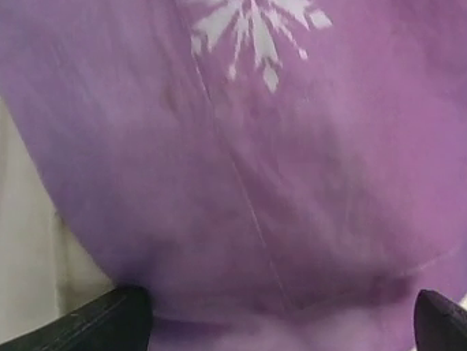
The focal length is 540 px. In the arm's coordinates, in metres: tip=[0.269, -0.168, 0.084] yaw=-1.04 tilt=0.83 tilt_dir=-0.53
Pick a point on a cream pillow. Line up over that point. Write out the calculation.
Cream pillow: pixel (32, 247)
Going straight down, the gripper lands at: (252, 277)
Offset right in the picture ≈ -0.049 m
Offset up in the picture ≈ 0.019 m
Picture right, in the arm's axes = (cos(yaw), sin(yaw)) = (cos(-1.04), sin(-1.04)) = (0.506, -0.862)
Picture up, in the arm's axes = (-sin(yaw), cos(yaw)) = (0.862, 0.506)
Move = offset right × picture right + offset up × picture up = -0.049 × (0.506, -0.862) + 0.019 × (0.862, 0.506) = (-0.008, 0.052) m
Target = tip + move = (0.269, -0.168) + (-0.008, 0.052) = (0.261, -0.116) m
Distance to move = √((-0.008)² + 0.052²) = 0.053 m
Lined up before moving (within 0.02 m)? 0.053 ≥ 0.02, so no
